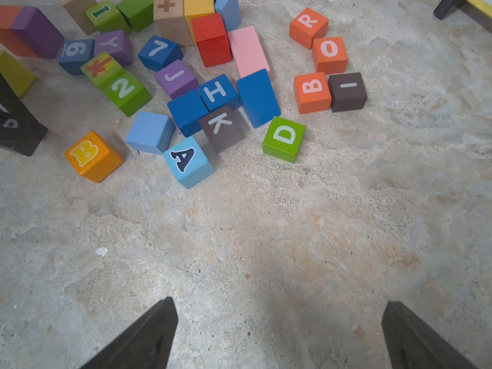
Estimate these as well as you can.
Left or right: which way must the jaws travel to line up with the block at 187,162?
left
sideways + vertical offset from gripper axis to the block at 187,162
3.0 in left / 0.9 in up
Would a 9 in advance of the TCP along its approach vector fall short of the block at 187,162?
nope
